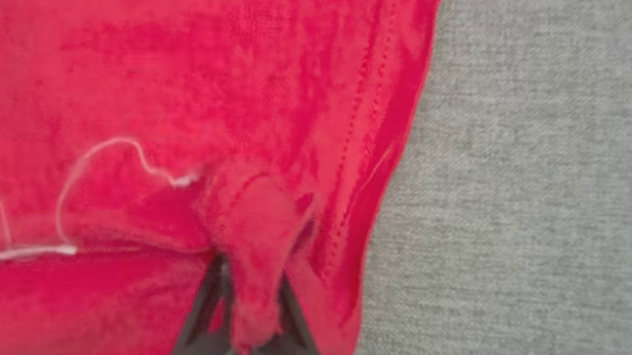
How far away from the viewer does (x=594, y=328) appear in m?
0.126

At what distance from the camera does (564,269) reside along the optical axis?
12.9cm

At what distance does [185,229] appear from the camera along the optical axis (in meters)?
0.127

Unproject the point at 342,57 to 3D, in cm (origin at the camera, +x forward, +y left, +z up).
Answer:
(14.0, -0.6, 3.1)

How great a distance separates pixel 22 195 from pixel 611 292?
0.152 metres

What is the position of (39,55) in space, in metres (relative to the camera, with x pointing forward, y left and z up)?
(0.145, 0.081, 0.036)

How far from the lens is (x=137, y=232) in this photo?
13.0 cm

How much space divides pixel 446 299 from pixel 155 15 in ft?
0.359

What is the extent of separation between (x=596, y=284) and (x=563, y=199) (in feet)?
0.067

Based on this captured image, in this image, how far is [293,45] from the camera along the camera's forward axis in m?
0.143

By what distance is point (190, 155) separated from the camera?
13.6 cm

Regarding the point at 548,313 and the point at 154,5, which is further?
the point at 154,5

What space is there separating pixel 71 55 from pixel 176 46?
0.032m

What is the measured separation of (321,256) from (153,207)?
0.150 feet

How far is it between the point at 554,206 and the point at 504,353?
36 millimetres

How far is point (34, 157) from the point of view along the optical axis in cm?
14.0

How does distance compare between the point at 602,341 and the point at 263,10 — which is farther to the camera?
the point at 263,10

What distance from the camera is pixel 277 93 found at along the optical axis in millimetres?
140

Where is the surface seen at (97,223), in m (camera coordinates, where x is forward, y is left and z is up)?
(0.133, 0.059, -0.012)

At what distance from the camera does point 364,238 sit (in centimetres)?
12.9
